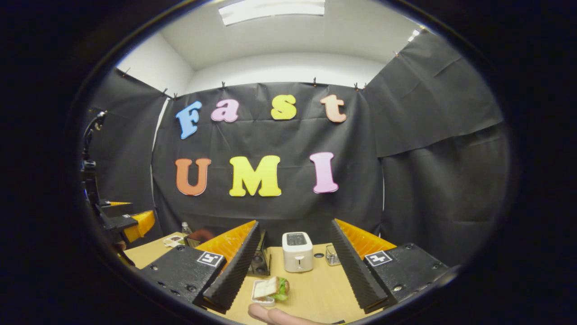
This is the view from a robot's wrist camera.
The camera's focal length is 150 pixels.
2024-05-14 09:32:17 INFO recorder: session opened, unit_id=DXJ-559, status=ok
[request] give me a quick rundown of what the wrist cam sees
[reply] A fisheye view of a work area closed in by black curtains, with big colorful letters on the back one. Two black and orange gripper fingers reach in over a wooden table holding a white appliance and some smaller items. A human finger or hand shows at the bottom edge near a green and white item.
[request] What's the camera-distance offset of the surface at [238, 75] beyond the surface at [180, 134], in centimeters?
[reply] Something like 41.0 cm.
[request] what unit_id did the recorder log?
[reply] The logged unit_id is DXJ-559.
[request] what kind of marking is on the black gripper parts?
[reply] Square black-and-white fiducial-style tags
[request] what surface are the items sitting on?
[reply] They're on a light wood-colored tabletop.
